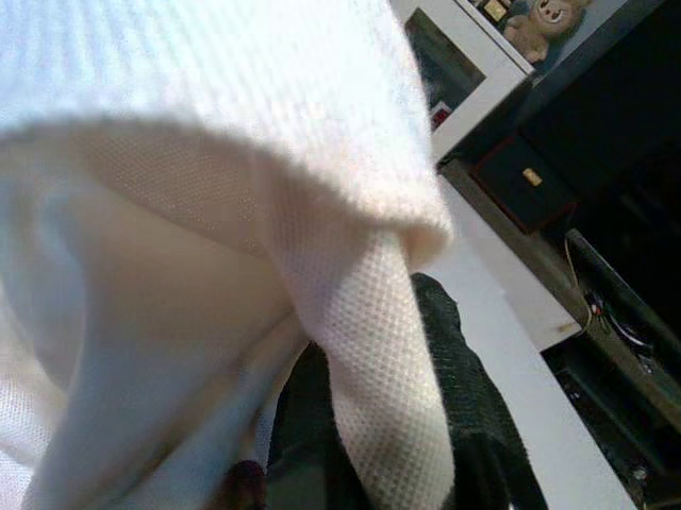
From the viewpoint of this photo, the surface at (483,107) is 104.2 cm away.
The camera sees the surface at (144,387) at a depth of 7.8 cm.
The 3D distance between the surface at (483,107) and the surface at (461,340) comes to 108.9 cm.
The z-distance from the camera to the surface at (196,353) is 7.9 cm.
